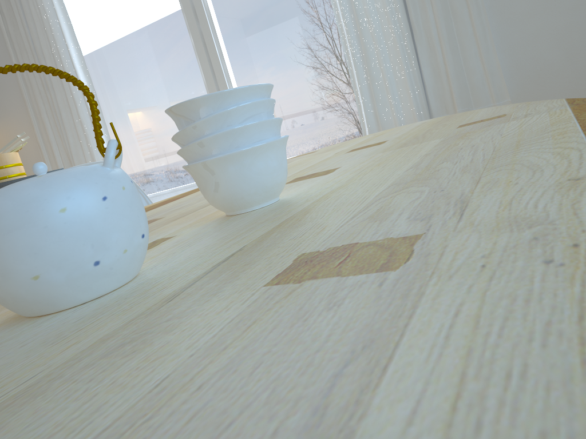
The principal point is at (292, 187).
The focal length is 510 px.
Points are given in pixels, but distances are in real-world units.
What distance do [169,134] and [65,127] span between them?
820 millimetres

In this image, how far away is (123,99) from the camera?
376 centimetres

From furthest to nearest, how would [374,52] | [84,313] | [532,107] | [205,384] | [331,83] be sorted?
[331,83] > [374,52] > [532,107] > [84,313] > [205,384]

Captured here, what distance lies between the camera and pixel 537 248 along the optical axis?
0.25 metres

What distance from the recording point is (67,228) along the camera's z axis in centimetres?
39

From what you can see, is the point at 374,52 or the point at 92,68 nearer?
the point at 374,52

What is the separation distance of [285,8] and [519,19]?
4.32 ft

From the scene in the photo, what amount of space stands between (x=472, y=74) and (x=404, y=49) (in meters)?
0.36

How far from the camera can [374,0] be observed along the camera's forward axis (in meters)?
2.64

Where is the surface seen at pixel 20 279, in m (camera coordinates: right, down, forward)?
(-0.21, 0.07, 0.38)

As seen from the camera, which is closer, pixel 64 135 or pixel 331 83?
pixel 331 83

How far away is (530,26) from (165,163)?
2.52 metres

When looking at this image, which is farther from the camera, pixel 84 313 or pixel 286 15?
pixel 286 15

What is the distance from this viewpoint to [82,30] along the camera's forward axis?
3777 mm

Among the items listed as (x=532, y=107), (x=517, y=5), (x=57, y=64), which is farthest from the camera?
(x=57, y=64)

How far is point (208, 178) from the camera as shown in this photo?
25.5 inches

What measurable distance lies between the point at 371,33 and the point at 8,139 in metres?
3.26

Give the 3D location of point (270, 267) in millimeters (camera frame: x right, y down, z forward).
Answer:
(-16, 56, 358)

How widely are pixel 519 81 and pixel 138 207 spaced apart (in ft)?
8.16

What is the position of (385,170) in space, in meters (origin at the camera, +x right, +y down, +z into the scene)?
(0.12, -0.02, 0.68)

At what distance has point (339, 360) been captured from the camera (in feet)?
0.63

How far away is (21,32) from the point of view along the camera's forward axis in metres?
3.82

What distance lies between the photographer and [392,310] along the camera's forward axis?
22 centimetres
